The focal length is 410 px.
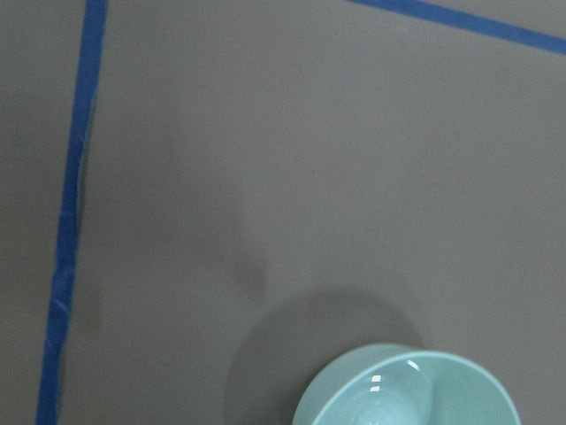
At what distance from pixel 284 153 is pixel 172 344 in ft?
0.378

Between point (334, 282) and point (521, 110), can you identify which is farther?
point (521, 110)

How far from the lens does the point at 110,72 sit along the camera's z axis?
0.200m

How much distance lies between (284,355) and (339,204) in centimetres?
8.9

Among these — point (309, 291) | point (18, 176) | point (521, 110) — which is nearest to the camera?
point (18, 176)

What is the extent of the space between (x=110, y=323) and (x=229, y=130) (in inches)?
4.48

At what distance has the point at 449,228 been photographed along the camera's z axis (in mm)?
246

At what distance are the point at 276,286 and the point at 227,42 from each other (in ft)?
0.428

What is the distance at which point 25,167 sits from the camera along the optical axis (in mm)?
193

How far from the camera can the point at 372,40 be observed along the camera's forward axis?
0.757 ft

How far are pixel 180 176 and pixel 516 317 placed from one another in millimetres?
223

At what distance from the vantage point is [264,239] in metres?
0.221

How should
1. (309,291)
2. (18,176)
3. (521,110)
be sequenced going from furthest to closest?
(521,110) → (309,291) → (18,176)

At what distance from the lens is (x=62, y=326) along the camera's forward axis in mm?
201

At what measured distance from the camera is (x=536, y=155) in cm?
25.8

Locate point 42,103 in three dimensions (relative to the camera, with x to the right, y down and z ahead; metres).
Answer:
(-0.114, -0.053, 0.193)

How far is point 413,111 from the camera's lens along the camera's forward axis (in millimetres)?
238

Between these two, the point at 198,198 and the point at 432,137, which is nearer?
the point at 198,198

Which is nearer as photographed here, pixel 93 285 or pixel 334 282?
pixel 93 285

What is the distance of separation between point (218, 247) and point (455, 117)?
0.516 ft

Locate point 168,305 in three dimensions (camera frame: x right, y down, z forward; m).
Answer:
(-0.058, 0.046, 0.209)

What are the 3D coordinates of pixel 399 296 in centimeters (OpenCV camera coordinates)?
(6.8, 4.7, 24.0)

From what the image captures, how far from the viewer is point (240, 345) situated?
0.723 feet
